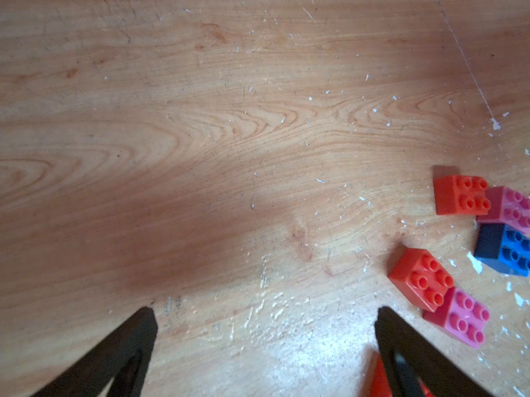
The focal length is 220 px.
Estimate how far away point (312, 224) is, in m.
0.178
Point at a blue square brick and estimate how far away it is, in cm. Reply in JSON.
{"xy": [504, 250], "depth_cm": 18.7}
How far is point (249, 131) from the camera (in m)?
0.182
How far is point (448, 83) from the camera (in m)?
0.229
